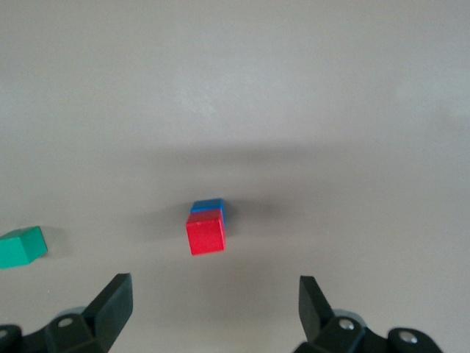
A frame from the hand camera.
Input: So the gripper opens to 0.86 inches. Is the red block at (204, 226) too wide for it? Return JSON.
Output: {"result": true}
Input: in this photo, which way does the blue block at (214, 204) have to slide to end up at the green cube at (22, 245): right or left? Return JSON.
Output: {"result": "left"}
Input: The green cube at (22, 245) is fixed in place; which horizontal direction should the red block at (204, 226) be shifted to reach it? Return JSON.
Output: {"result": "left"}
